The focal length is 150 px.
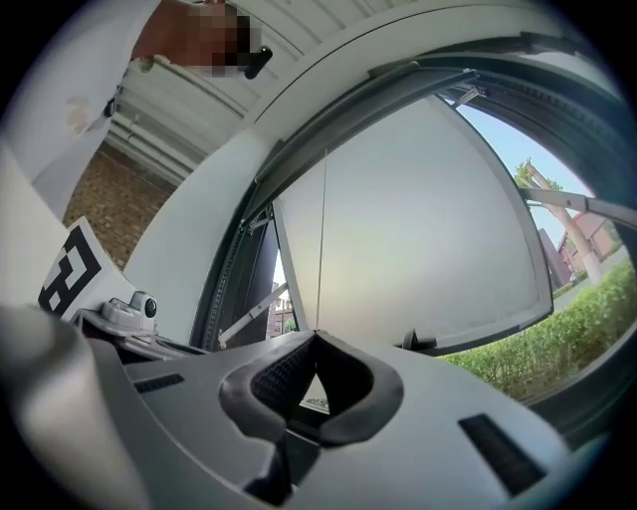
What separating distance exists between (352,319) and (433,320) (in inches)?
9.18

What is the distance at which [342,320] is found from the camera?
1.549 ft

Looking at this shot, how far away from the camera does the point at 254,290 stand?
1.637ft

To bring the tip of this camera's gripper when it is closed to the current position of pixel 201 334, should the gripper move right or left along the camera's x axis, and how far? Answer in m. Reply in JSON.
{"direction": "left", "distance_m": 0.305}

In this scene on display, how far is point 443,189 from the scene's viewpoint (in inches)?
12.82

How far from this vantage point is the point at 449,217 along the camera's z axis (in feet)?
1.04

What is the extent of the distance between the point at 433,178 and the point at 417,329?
0.42 meters

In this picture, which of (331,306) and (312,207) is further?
(312,207)

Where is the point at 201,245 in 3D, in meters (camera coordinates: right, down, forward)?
(-0.389, -0.034, 0.441)

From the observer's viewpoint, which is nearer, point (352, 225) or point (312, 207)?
point (352, 225)

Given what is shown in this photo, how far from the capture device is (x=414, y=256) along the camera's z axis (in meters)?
0.37

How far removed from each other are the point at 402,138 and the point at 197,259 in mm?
785

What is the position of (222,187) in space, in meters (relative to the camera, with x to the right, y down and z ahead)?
(-0.414, -0.299, 0.572)

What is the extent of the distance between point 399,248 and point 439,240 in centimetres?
10.9

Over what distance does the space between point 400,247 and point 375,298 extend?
0.16 metres

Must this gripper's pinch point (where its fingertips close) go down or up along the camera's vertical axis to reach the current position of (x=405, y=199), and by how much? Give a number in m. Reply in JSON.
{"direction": "up", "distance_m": 0.217}

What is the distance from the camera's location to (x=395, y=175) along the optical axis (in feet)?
1.35

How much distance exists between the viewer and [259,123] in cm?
96.3

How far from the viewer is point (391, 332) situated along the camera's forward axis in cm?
37.5

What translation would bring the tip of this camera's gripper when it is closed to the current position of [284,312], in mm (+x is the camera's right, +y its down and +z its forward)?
(-117, 164, 447)

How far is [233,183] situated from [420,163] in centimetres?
76.0

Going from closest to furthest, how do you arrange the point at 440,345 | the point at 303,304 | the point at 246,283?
the point at 440,345
the point at 246,283
the point at 303,304

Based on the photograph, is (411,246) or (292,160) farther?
(292,160)

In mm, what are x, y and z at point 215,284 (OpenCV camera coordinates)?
(-307, 88, 408)

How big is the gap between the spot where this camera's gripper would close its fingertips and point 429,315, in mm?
382

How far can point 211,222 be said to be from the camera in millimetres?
494

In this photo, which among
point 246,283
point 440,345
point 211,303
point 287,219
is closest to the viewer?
point 440,345
